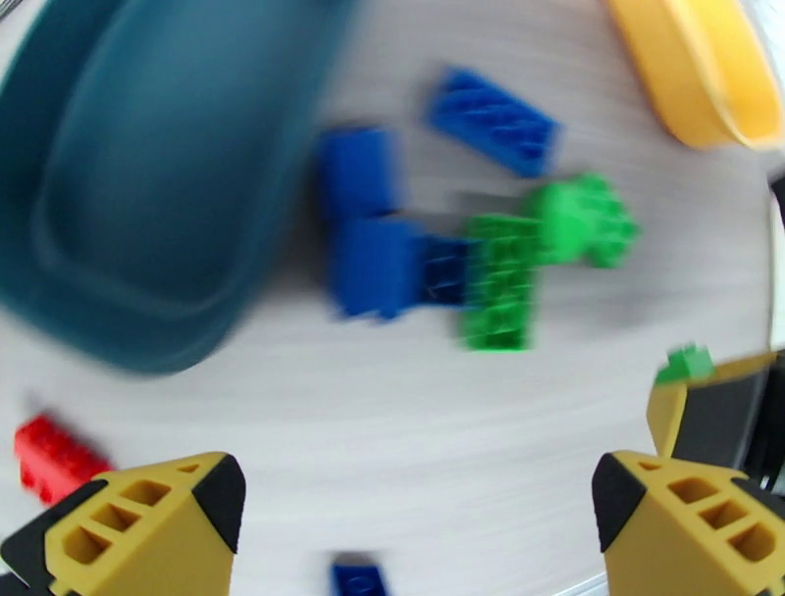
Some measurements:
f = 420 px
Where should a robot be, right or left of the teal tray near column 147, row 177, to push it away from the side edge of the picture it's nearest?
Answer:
Left
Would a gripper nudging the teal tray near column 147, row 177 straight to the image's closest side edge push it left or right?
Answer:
Left
